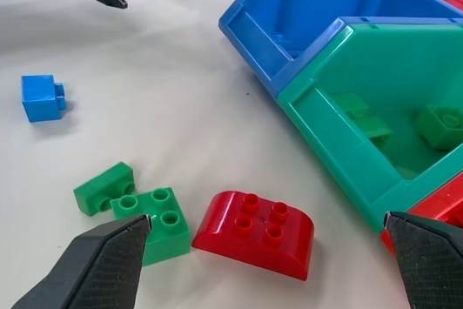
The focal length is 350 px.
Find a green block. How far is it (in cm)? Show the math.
Location: (114, 183)
Edge pixels: (78, 206), (132, 174)
Size in pixels = √((132 - 78)² + (206 - 174)²) = 63 px
Physical size ≈ 3.2 cm
Distance from the camera = focal length · physical size / size in pixels = 350 · 3.2 / 63 = 17.8 cm
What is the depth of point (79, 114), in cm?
24.3
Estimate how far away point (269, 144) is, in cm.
25.5
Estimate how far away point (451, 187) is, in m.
0.16
